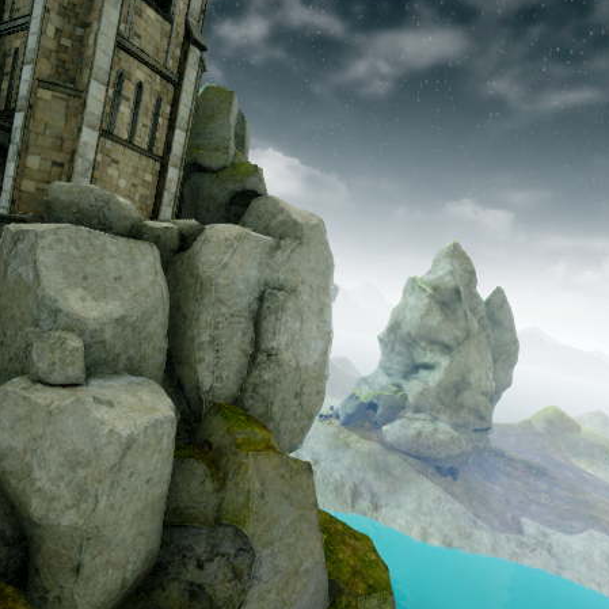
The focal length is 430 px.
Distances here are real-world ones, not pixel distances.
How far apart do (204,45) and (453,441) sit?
47703mm

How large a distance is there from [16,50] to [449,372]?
177 ft

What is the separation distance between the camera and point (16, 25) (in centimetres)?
1567

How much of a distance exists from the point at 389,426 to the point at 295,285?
4024 cm

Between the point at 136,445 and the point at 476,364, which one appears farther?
the point at 476,364

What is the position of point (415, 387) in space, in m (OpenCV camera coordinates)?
(14.20, 10.62, 57.19)

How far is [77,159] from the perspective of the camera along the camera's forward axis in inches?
582

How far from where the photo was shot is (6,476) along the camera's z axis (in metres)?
10.0

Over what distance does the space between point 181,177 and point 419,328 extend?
4810 centimetres

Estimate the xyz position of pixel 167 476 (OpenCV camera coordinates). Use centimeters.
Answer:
(-389, 486, 1214)

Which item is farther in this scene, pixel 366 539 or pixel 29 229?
pixel 366 539

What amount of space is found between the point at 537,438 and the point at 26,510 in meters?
77.2

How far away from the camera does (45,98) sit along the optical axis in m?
14.6

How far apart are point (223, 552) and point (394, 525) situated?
3773 centimetres

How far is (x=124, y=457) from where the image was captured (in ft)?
33.2

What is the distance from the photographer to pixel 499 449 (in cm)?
6364

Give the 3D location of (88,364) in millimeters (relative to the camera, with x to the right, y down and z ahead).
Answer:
(-6115, 1680, 11961)

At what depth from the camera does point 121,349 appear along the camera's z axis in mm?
12826

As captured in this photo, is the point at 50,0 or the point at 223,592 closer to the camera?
the point at 223,592

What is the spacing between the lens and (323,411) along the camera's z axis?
58421 mm

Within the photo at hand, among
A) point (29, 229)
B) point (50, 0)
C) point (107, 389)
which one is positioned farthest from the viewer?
point (50, 0)

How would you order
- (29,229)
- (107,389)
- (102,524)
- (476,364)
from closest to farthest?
(102,524) < (107,389) < (29,229) < (476,364)

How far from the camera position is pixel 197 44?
60.2ft
